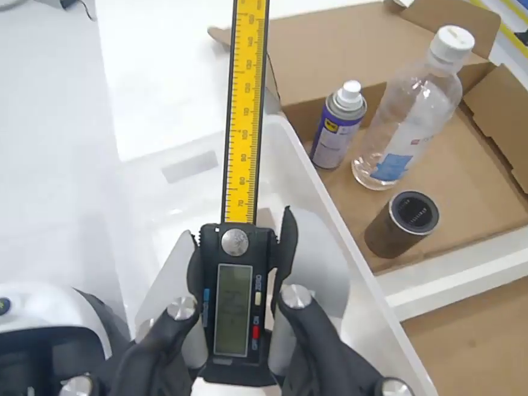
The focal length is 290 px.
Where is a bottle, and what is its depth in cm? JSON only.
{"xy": [422, 97], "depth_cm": 24.7}
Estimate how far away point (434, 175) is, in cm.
37.6
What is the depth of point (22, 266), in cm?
109.7
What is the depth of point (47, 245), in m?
1.130
